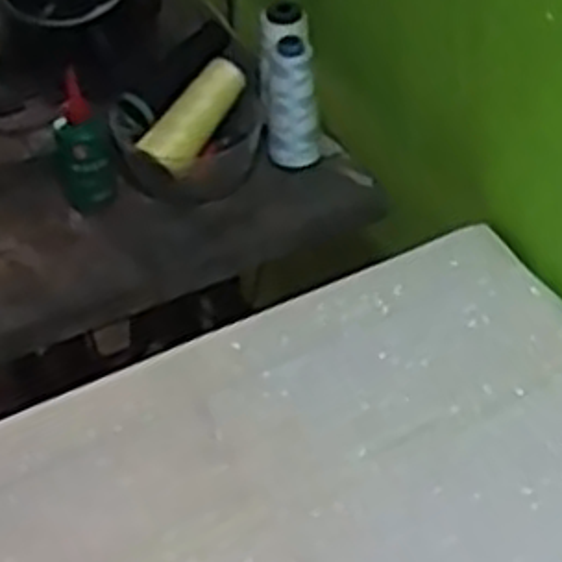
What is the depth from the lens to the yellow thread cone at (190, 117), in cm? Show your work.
Edges: (240, 68), (155, 163)
Real size parallel to the image plane ≈ 10.5 cm
Size in the image = √((240 - 155)² + (163 - 68)²) = 127 px
Focal length ≈ 1190 px
Distance = focal length · real size / size in the image = 1190 · 10.5 / 127 = 98.4 cm
